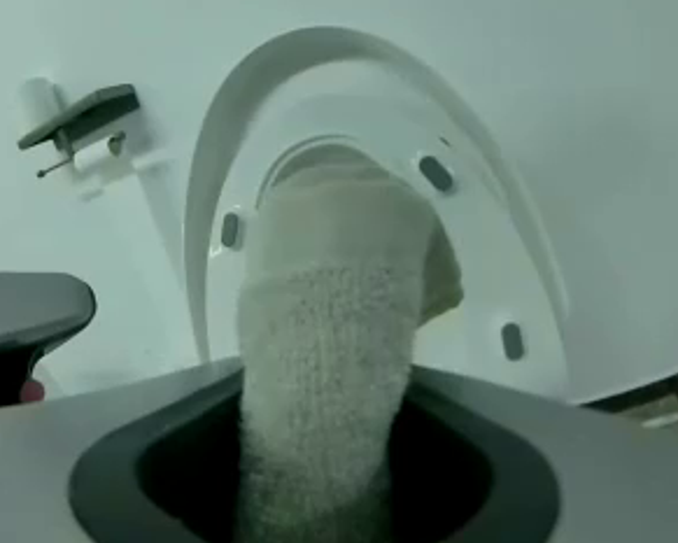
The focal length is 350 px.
- Please report the distance between the lens and the cloth seen at (x=320, y=371). Use centimeters.
- 7.7cm.
- Say the depth of the surface at (x=544, y=80). Use centimeters.
- 42.1cm.
- The surface at (x=352, y=5) — depth? Use centimeters.
- 40.3cm.
- Is the distance from the camera to the surface at (x=38, y=194) smaller than the distance from the camera to the surface at (x=453, y=38)? True or false?
- False.
- how much further back is the surface at (x=17, y=122) compared to the surface at (x=376, y=15)
Use centimeters.
- 8.3cm.
- Compute the depth of the surface at (x=206, y=243) in camera coordinates. Use centimeters.
- 40.3cm.
- Could you tell me how far apart the surface at (x=206, y=243) and the cloth seen at (x=320, y=371) really are? Use centimeters.
- 36.4cm.
